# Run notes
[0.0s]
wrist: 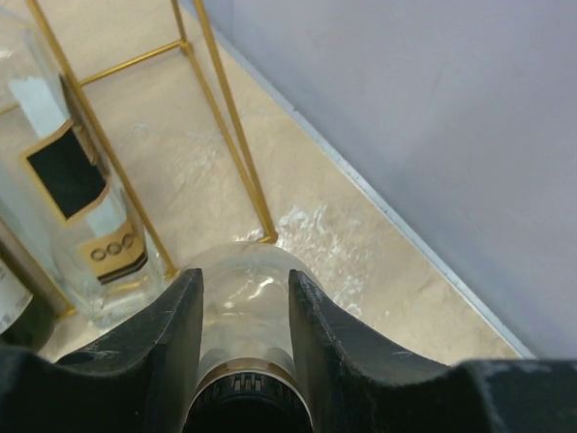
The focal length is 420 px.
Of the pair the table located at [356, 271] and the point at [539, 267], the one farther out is the table located at [356, 271].
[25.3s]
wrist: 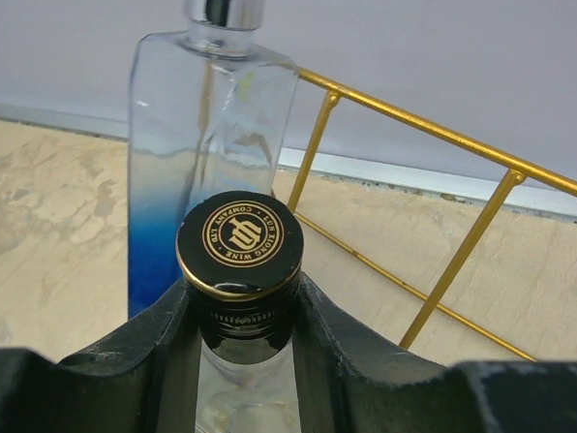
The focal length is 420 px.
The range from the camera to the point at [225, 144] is 183mm.
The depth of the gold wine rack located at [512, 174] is 172mm.
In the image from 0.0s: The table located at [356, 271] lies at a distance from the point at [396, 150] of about 103mm.
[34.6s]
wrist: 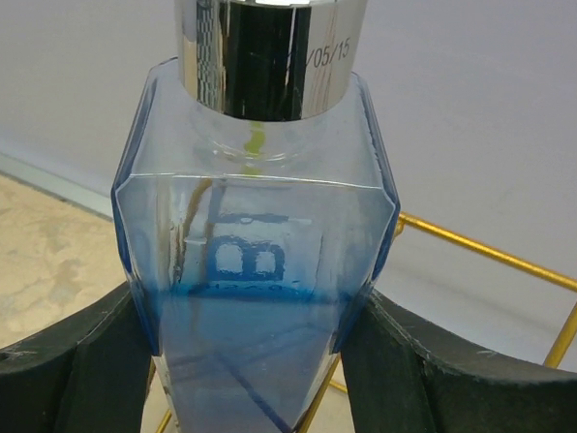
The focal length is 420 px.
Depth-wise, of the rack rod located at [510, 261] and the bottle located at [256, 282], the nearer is the bottle.
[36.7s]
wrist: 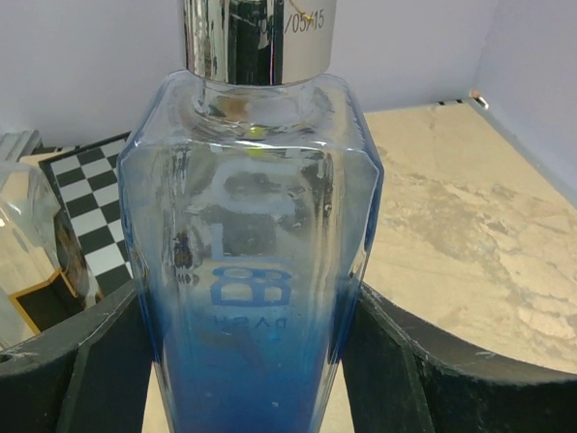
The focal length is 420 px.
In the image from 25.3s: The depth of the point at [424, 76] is 325mm.
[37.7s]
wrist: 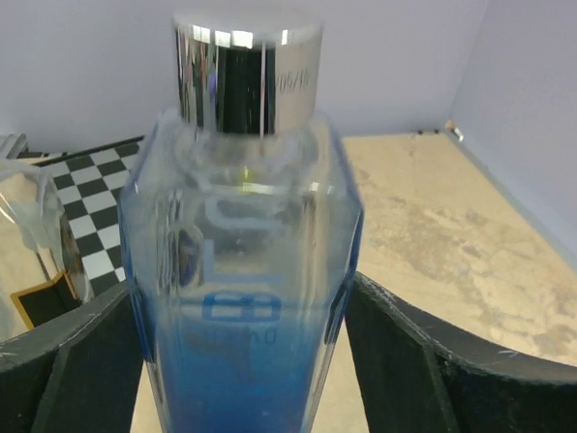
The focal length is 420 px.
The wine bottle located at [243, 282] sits 107mm from the camera.
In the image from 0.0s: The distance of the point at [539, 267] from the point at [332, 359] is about 257mm.
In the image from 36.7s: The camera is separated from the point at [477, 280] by 415mm.
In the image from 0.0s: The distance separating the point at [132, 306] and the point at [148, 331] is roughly 231mm.
